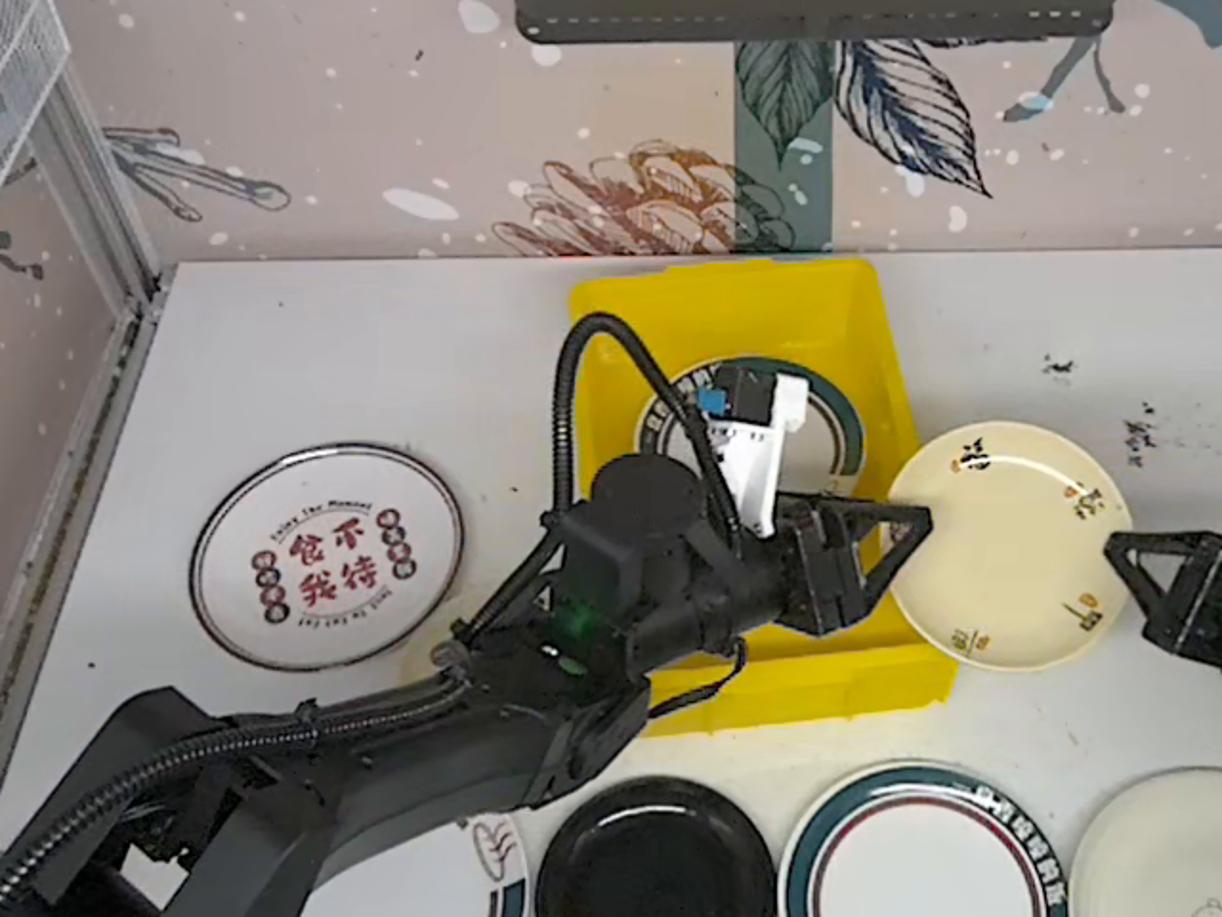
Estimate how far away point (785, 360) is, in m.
1.158
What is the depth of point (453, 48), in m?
1.133
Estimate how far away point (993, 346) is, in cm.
119.4
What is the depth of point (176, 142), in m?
1.200
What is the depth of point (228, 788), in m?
0.504
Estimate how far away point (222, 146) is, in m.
1.200
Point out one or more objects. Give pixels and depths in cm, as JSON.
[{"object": "white plate green rim", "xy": [923, 904], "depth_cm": 86.5}, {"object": "black round plate", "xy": [655, 896], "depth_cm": 86.5}]
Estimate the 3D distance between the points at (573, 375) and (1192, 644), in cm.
35.4
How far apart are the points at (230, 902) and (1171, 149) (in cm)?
101.6
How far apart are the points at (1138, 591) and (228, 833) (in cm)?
52.2
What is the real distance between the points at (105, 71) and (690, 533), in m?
0.749
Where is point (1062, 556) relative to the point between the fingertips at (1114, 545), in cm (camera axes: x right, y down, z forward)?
-2.9, 0.8, 0.9
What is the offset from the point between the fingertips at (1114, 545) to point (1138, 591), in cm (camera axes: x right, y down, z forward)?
0.4, 2.2, -3.7
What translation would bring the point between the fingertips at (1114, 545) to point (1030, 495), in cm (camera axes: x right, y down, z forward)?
-4.6, -2.8, 1.8
